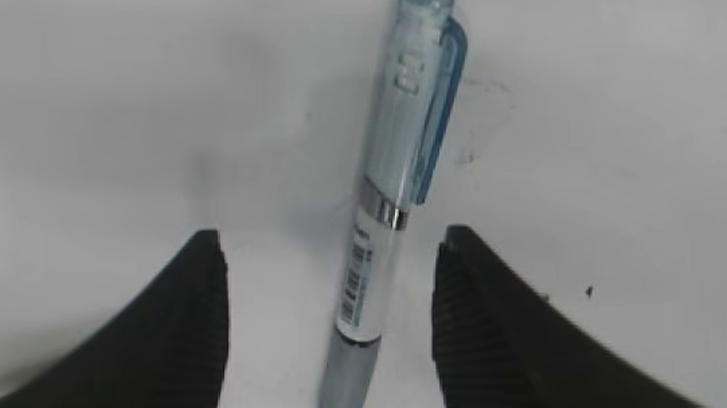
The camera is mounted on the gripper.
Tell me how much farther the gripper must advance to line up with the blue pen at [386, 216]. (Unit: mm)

Estimated 23 mm.

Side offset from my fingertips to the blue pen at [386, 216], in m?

Roughly 0.014 m right for the blue pen at [386, 216].

